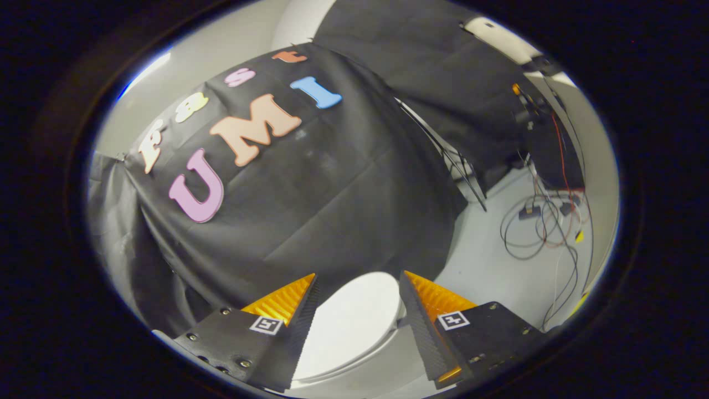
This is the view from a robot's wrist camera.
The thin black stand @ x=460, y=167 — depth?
40.5 inches
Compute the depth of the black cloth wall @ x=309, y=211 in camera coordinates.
29.7 inches
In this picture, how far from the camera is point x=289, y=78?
29.2 inches
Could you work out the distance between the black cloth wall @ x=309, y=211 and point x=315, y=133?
16.6 inches
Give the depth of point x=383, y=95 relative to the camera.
35.4 inches
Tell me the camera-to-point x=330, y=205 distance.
30.7 inches
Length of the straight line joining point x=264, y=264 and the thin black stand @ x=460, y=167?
50.0 inches
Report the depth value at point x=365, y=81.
34.2 inches
